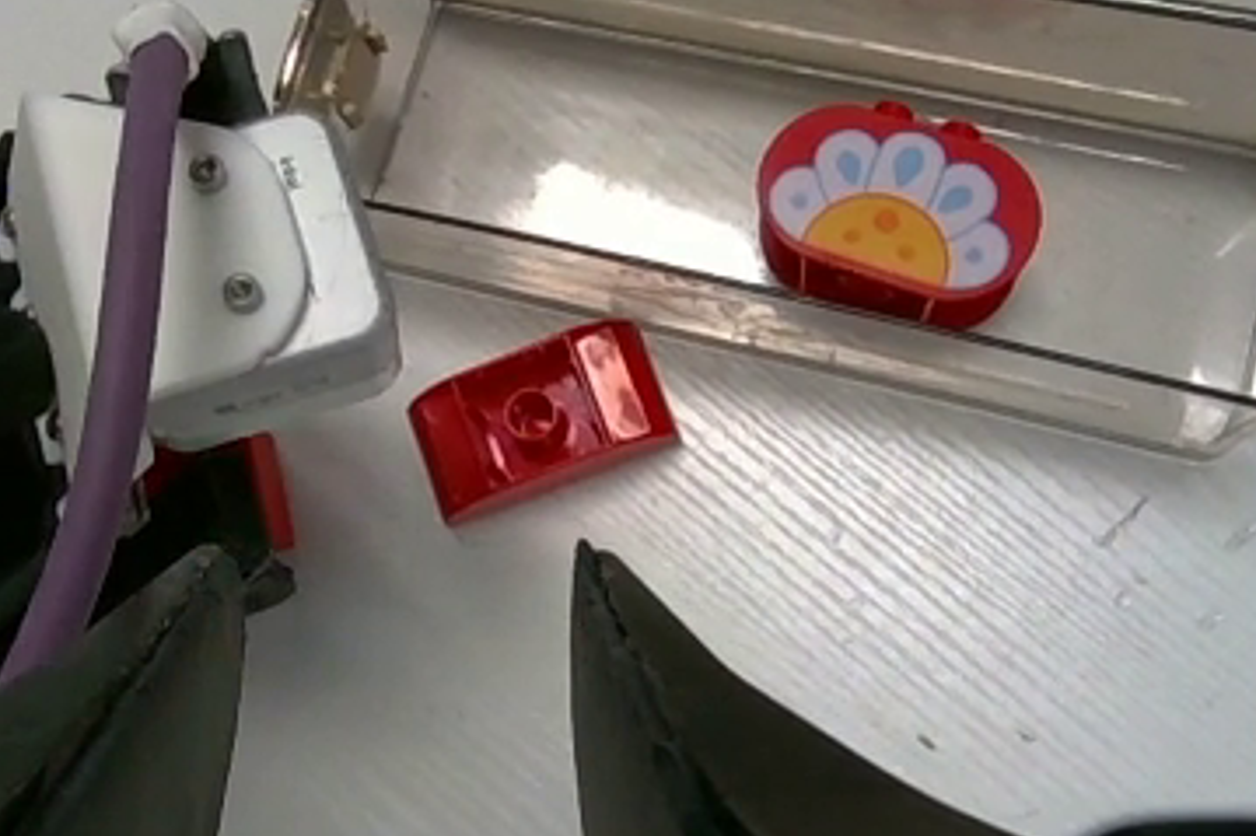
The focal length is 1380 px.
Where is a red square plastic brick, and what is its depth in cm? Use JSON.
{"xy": [544, 418], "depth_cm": 34.0}
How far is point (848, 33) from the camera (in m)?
0.330
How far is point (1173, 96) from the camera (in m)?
0.315
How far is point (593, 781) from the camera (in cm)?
12.4
